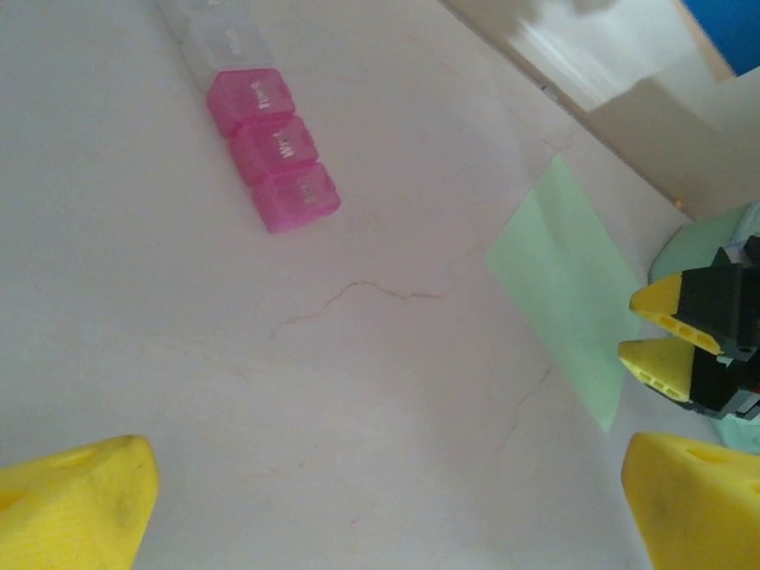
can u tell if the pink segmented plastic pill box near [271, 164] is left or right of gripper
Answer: Left
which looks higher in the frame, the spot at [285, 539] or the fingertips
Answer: The fingertips
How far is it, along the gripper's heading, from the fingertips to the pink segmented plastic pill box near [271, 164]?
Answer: 0.171 meters
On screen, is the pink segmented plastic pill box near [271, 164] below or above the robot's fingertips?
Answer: Above
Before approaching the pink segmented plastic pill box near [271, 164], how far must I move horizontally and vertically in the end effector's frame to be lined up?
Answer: Left 0.059 meters and up 0.024 meters
